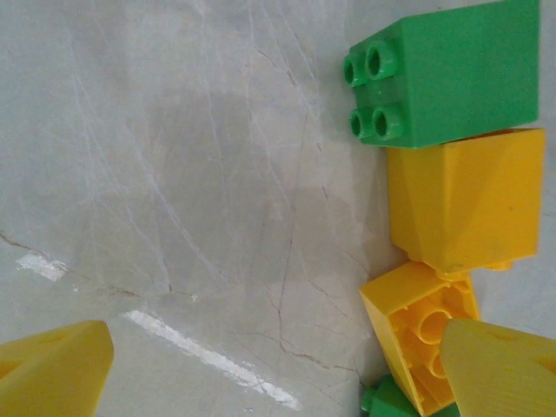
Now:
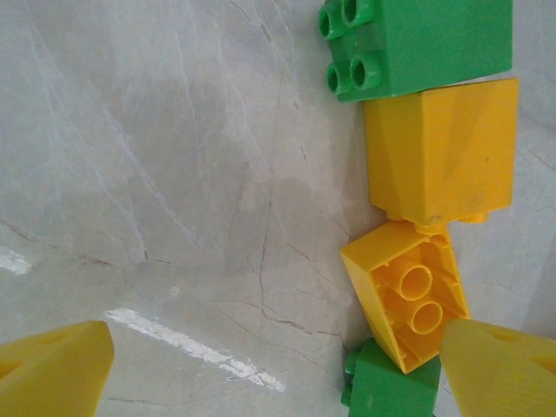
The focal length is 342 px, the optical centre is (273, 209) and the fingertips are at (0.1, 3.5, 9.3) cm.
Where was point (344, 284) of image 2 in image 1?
[363, 321]
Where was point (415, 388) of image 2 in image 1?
out of view
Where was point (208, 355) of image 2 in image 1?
[225, 386]
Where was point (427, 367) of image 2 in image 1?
[446, 413]
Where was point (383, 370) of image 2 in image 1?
[400, 411]
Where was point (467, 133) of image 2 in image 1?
[490, 183]
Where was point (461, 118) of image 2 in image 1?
[484, 169]
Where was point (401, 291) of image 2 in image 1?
[420, 334]
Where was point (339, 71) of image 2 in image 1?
[362, 118]
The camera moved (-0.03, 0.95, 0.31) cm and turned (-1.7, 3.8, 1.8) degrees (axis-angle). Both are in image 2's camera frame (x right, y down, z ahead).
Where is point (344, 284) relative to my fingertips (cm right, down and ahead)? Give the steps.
Match in image 1: (363, 321)
Lens distortion: small
Corrected for the turn = (363, 321) rotated by (1.7, -3.8, -1.8) degrees = (342, 306)
Parallax in y = 306 − 284 = 22 px
Pixels from centre = 306 − 209 = 97 px
Depth = (focal length × move down − pixels from centre × move ahead) ÷ parallax = (342 × 0.95 − 97 × 0.31) ÷ 22 = (324.9 − 30.07) ÷ 22 = 294.83 ÷ 22 = 13.4 cm
Right of the camera = (x − centre x) × depth ÷ focal length = (344 − 273) × 13.4 ÷ 342 = 2.8 cm
Down from the camera = (y − centre y) × depth ÷ focal length = (284 − 209) × 13.4 ÷ 342 = 2.9 cm
From the fingertips = (right, down, depth) − fingertips = (2.8, 2.9, 13.4) − (0.1, 3.5, 9.3) = (2.7, -0.6, 4.1) cm
Between the fingers? no
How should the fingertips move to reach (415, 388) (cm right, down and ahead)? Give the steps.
Match in image 1: out of view, so can't triangulate
Estimated depth ≈ 12.0 cm
Right of the camera ≈ 5.1 cm
Down from the camera ≈ 6.4 cm
From the fingertips = (right, down, depth) − fingertips = (5.1, 6.4, 12.0) − (0.1, 3.5, 9.3) = (5.0, 2.9, 2.7) cm
Between the fingers? no
